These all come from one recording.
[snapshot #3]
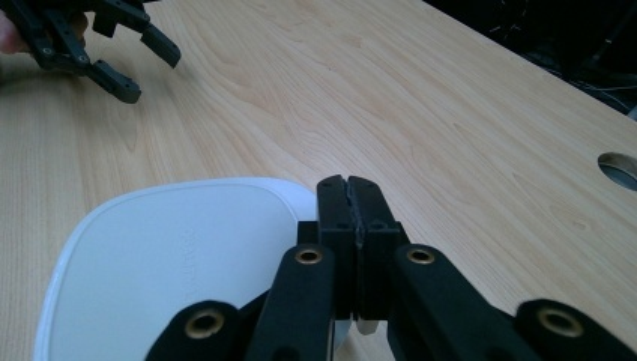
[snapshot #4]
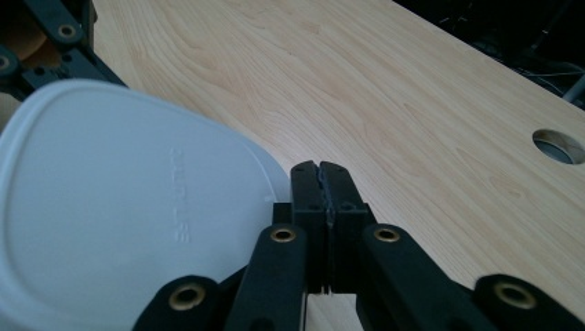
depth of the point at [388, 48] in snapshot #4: 410 mm.
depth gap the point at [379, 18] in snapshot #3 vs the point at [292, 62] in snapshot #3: 86 mm.
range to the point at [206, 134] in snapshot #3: 309 mm.
